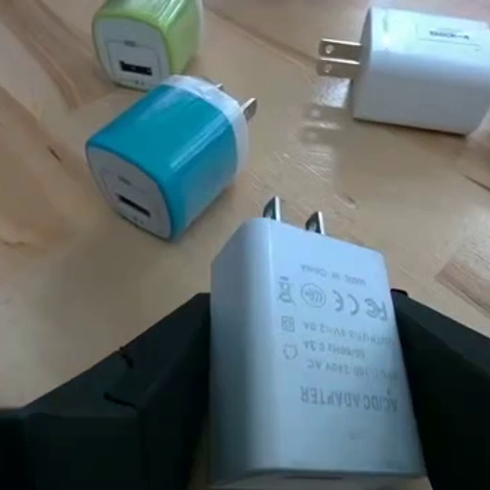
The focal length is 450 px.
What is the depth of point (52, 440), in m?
0.039
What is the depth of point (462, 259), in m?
0.129
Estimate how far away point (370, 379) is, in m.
0.087
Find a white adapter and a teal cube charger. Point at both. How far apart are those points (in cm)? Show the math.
White adapter: at (313, 417), depth ≈ 7.9 cm
Teal cube charger: at (168, 154), depth ≈ 10.7 cm
Offset across the image ≈ 6.1 cm
Depth offset = 10.7 - 7.9 = 2.8 cm
Distance = √(offset across the image² + depth offset²) = √(6.1² + 2.8²) = 6.7 cm
